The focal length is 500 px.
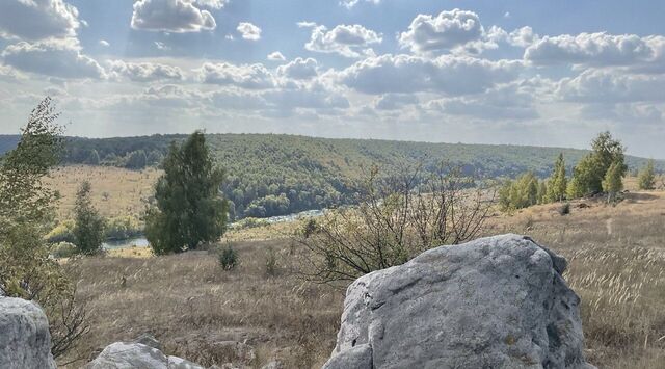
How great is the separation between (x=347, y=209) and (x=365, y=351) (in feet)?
20.1

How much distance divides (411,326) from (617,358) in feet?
15.5

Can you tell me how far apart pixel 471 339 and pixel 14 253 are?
10194 millimetres

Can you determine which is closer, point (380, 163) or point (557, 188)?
point (380, 163)

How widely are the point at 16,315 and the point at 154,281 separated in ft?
57.7

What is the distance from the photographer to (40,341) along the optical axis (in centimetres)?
422

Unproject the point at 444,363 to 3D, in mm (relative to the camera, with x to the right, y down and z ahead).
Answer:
(1138, 1821, 5094)

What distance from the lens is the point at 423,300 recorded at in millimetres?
5633

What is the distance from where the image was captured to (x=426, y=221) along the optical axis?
10930 millimetres

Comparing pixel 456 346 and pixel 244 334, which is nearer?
pixel 456 346

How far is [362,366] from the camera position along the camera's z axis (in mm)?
5445

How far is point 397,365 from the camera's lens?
5258mm

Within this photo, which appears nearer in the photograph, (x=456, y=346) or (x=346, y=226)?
(x=456, y=346)

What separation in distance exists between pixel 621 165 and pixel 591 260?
169 ft

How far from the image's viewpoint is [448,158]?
12086 millimetres

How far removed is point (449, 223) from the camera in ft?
38.2

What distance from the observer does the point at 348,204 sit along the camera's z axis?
38.8 feet

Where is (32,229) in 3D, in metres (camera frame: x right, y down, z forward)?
(-7.00, 1.04, 11.67)

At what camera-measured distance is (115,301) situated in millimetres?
15633

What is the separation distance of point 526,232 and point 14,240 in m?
23.8

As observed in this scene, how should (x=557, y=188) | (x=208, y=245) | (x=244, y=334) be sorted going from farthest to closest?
(x=557, y=188) → (x=208, y=245) → (x=244, y=334)

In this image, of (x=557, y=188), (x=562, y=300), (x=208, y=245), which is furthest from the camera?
(x=557, y=188)

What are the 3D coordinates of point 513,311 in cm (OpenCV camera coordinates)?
(193, 135, 531)
